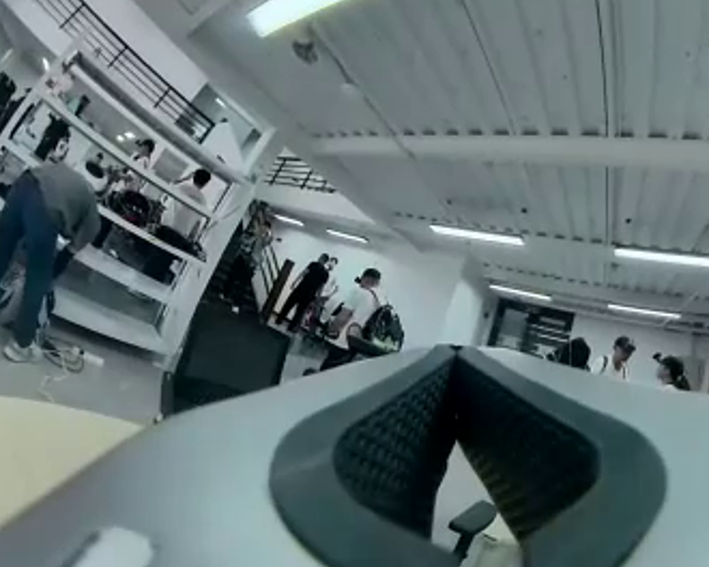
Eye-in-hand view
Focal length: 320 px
Tell me how far into the scene the spot at (198, 366) sits, measured from the camera.
=> 147 centimetres
camera to the spot at (327, 52) distance pls
=> 212 centimetres
Of the spot at (299, 239) and the spot at (209, 381), which lies nearer to the camera?
=> The spot at (209, 381)
Is the separation between the spot at (548, 117) and the camera under 300 centimetres?
=> Yes
How far back from the lens is the spot at (581, 250)?
=> 342 centimetres
